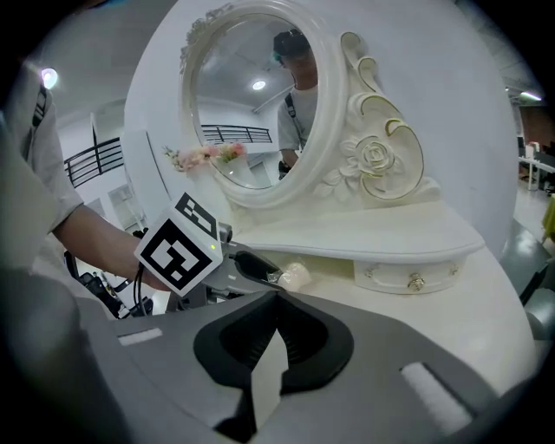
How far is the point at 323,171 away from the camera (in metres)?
0.238

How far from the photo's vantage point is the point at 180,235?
0.090 meters

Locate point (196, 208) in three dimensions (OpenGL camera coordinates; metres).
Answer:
(-0.088, 0.017, -0.129)

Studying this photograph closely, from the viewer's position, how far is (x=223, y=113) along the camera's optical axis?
345.1cm

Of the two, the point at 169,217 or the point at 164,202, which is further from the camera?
the point at 164,202

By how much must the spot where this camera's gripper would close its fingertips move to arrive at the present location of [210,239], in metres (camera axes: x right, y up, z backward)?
(-0.055, 0.039, -0.006)

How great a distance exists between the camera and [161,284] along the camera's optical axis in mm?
102

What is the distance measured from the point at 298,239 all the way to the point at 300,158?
0.529 feet

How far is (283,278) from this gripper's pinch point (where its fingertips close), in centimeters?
9.4

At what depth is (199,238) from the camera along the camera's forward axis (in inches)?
3.85

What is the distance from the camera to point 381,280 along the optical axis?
0.148 meters

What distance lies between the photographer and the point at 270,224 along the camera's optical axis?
37.4cm

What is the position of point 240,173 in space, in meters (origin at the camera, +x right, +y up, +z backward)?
(-0.137, 0.187, -0.457)

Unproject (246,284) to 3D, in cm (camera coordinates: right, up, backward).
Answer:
(-3.7, -7.2, -14.8)

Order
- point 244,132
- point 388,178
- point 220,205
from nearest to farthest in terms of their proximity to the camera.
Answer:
1. point 388,178
2. point 220,205
3. point 244,132

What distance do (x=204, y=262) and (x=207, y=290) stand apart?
0.139ft

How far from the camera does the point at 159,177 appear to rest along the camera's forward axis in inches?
33.78

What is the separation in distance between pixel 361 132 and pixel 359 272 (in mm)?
228

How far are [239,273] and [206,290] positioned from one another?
0.047 m

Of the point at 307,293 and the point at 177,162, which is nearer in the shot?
the point at 307,293

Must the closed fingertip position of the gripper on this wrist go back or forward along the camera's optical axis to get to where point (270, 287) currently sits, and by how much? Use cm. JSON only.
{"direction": "forward", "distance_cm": 6.1}

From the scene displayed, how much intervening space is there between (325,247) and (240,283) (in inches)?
4.93

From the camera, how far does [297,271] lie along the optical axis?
20.0 cm

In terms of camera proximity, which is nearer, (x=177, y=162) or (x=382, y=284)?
(x=382, y=284)

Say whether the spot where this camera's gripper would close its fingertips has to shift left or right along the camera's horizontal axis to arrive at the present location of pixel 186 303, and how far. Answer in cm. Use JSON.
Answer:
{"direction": "left", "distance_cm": 9.4}

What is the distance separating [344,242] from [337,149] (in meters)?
0.164

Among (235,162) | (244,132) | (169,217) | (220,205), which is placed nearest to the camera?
(169,217)
